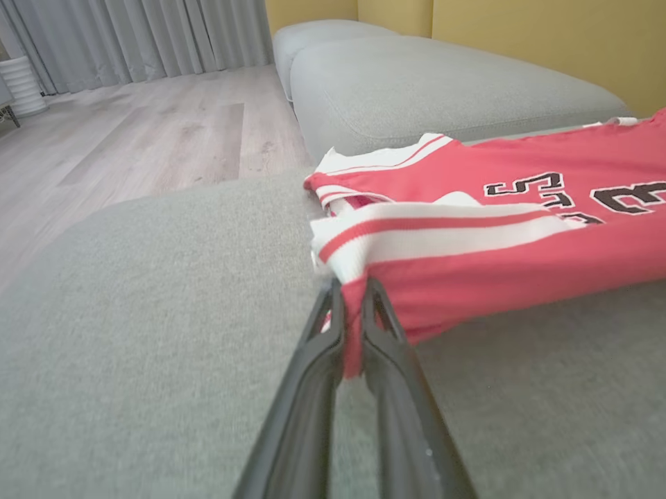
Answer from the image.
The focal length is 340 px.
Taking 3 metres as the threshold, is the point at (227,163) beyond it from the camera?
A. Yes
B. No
B. No
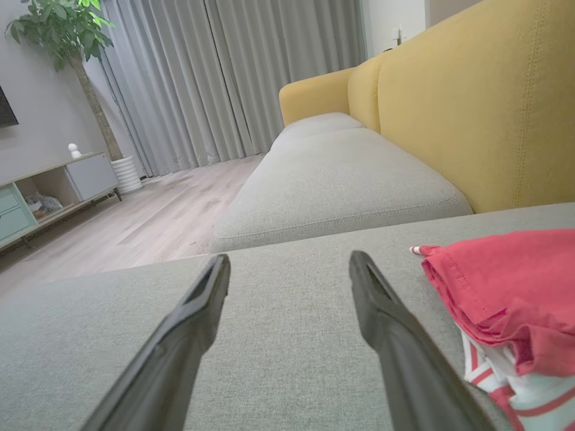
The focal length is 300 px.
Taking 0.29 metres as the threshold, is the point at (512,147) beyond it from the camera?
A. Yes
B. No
A. Yes
